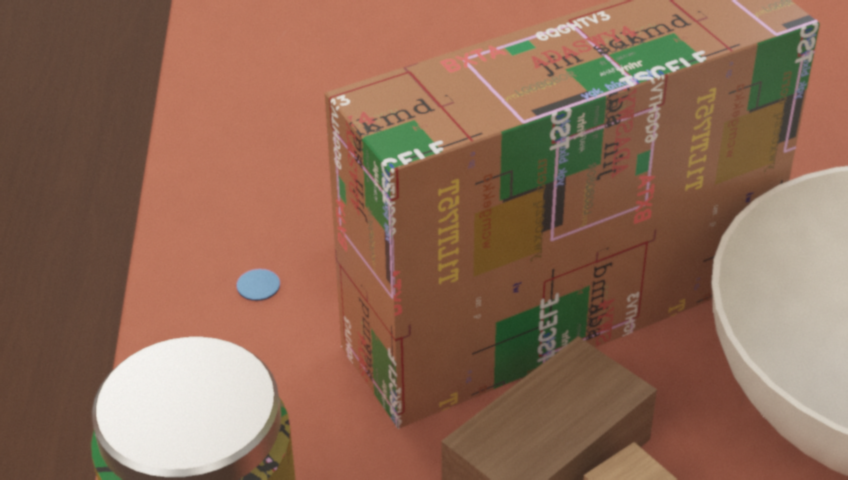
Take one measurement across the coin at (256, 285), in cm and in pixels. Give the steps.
Real size ≈ 2.2 cm
Endpoints: (237, 285), (279, 285)
Apparent size = 279 − 237 = 42 px
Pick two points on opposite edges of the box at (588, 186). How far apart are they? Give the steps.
Real size ≈ 23.4 cm
Endpoints: (336, 268), (800, 119)
Apparent size = √((800 − 336)² + (268 − 119)²) = 487 px
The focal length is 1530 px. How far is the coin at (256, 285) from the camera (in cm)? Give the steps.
Distance from the camera = focal length × real size / apparent size = 1530 × 2.2 / 42 = 80.1 cm
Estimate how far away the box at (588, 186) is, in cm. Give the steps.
Distance from the camera = focal length × real size / apparent size = 1530 × 23.4 / 487 = 73.5 cm
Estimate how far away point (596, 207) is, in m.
0.702
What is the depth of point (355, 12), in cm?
99.6
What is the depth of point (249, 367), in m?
0.598
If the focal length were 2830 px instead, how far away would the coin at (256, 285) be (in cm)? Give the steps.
Distance from the camera = focal length × real size / apparent size = 2830 × 2.2 / 42 = 148.2 cm
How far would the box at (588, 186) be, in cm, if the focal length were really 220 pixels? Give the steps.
Distance from the camera = focal length × real size / apparent size = 220 × 23.4 / 487 = 10.6 cm
